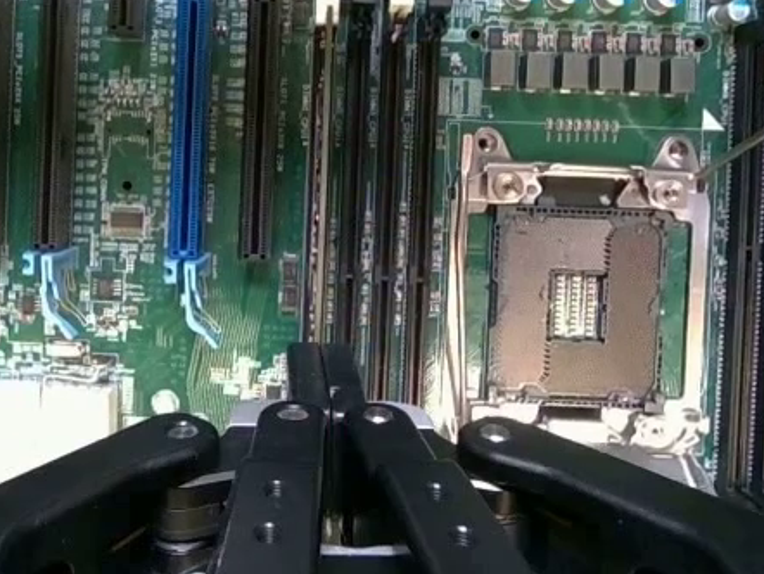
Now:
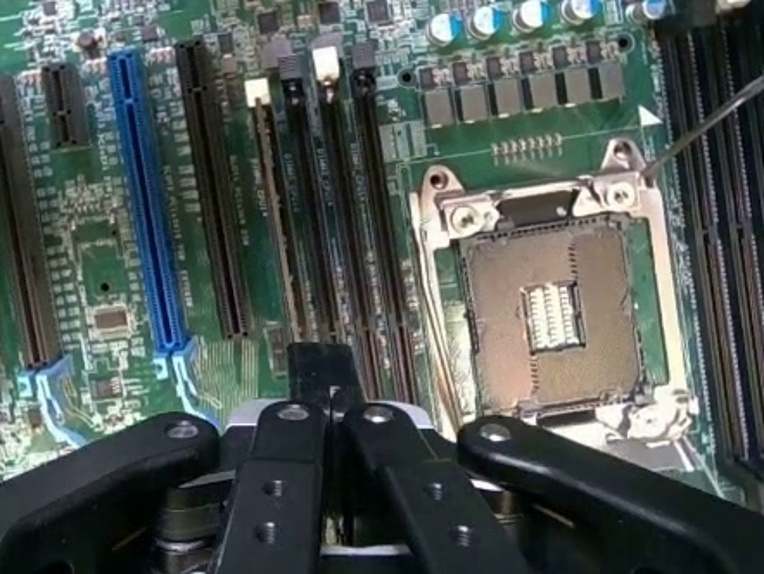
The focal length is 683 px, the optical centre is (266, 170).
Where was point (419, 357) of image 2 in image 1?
[432, 319]
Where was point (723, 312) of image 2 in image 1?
[751, 336]
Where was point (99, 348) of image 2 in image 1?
[108, 246]
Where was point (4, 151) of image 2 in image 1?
[57, 24]
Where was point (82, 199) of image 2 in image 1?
[123, 91]
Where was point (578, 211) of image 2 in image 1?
[622, 202]
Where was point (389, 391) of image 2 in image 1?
[396, 350]
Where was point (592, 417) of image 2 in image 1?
[597, 416]
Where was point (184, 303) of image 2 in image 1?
[204, 217]
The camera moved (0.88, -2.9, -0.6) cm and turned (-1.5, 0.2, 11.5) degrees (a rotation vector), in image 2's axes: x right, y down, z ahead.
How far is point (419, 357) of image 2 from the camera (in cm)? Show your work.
Same point in image 1: (432, 319)
Lens distortion: small
Without the rotation = (432, 319) rotated by (1.5, -0.2, -11.5) degrees = (453, 265)
Disparity in y = 265 - 357 = -92 px
Pixels from centre = 265 - 170 = 95 px
Depth = (focal length × move down - pixels from centre × move ahead) / disparity = (683 × (-2.9) - 95 × (-0.6)) / (-92) = (-1980.7 - (-57)) / (-92) = -1923.7 / (-92) = 20.9 cm
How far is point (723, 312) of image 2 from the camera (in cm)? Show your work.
Same point in image 1: (751, 336)
Lens distortion: too large to triangulate
Depth by eye ≈ 20.3 cm
